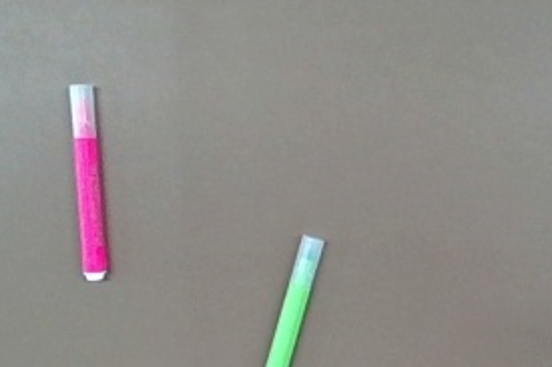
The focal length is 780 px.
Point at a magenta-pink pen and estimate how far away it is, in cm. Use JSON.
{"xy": [95, 257], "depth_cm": 53.7}
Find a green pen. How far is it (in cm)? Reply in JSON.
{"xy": [310, 247], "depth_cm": 54.0}
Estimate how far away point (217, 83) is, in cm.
52.6
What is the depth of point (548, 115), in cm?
52.9
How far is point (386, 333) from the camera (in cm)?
55.7
